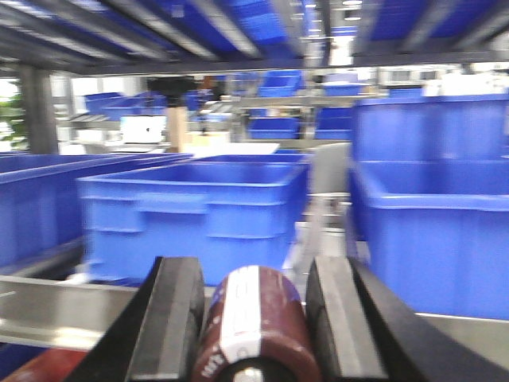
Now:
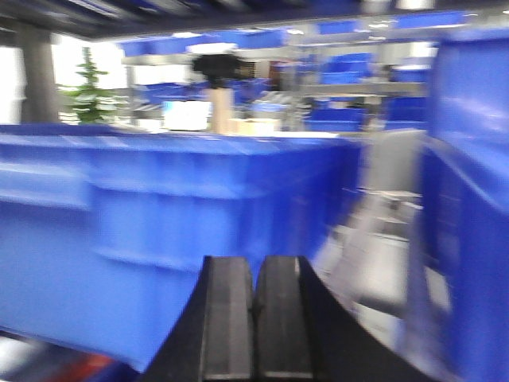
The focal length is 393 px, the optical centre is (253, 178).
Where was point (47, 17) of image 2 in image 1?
[46, 60]
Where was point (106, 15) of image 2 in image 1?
[97, 57]
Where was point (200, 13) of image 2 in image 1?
[177, 59]
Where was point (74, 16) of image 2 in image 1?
[70, 59]
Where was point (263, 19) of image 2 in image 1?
[231, 66]
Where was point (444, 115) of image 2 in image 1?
[368, 154]
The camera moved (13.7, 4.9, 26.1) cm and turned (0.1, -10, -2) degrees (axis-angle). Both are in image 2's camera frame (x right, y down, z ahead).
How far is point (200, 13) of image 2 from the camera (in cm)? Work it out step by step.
In image 1: (177, 59)
Lens distortion: small
Without the rotation = (177, 59) rotated by (-0.1, 10, 2) degrees = (251, 60)
Shift in x = 251 - 200 = 51 px
Pixels from centre = 251 - 253 = -2 px
Depth = (focal length * move right - pixels from centre * move ahead) / shift = (393 * 13.7 - (-2) * 26.1) / 51 = (5384.1 - (-52.2)) / 51 = 5436.3 / 51 = 106.6 cm
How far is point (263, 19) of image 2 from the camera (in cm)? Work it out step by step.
In image 1: (231, 66)
Lens distortion: small
Without the rotation = (231, 66) rotated by (-0.1, 10, 2) degrees = (304, 67)
Shift in y = 67 - 19 = 48 px
Pixels from centre = 67 - 178 = -111 px
Depth = (focal length * move down - pixels from centre * move ahead) / shift = (393 * 4.9 - (-111) * 26.1) / 48 = (1925.7 - (-2897.1)) / 48 = 4822.8 / 48 = 100.5 cm
